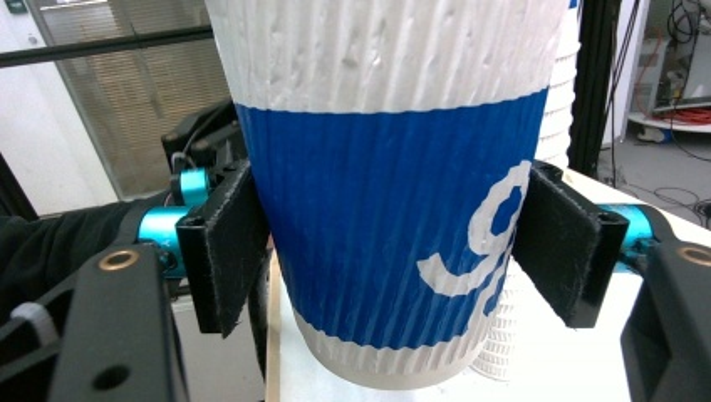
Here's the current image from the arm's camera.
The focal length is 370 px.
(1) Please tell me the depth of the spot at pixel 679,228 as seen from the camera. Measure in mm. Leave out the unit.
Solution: 484
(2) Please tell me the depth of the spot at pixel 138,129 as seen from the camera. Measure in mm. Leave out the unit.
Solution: 2367
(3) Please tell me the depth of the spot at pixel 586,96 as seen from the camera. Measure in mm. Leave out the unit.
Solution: 1263
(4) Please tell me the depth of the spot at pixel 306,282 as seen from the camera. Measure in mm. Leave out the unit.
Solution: 88
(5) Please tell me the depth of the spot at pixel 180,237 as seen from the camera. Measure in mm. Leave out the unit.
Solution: 71
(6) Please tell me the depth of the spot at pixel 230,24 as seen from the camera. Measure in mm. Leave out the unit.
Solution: 62
